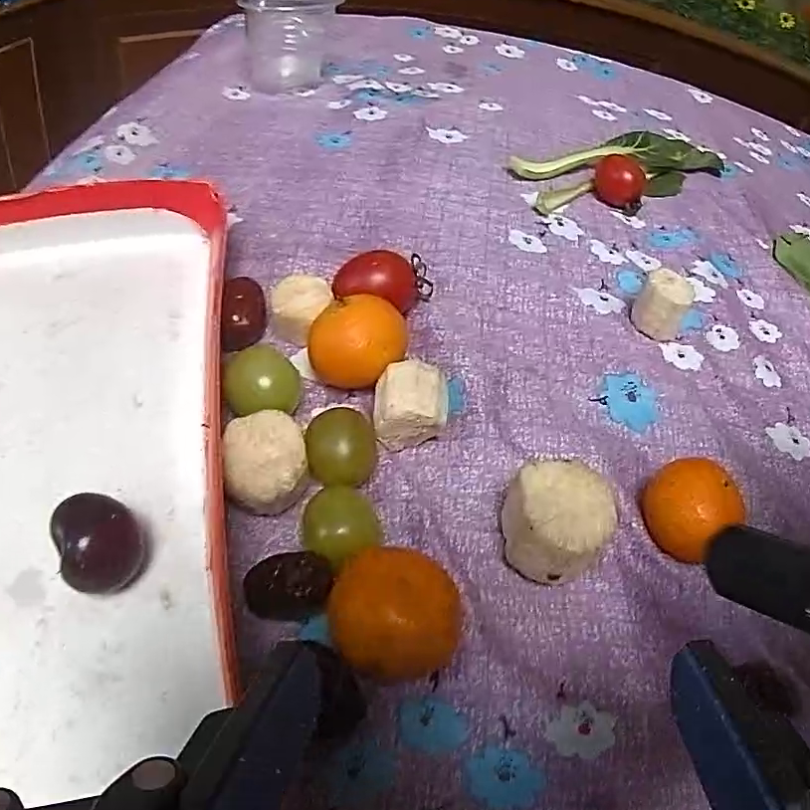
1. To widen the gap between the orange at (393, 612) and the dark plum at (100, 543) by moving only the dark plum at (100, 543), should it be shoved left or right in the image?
left
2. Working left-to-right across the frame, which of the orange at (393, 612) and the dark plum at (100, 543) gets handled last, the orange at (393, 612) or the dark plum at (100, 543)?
the orange
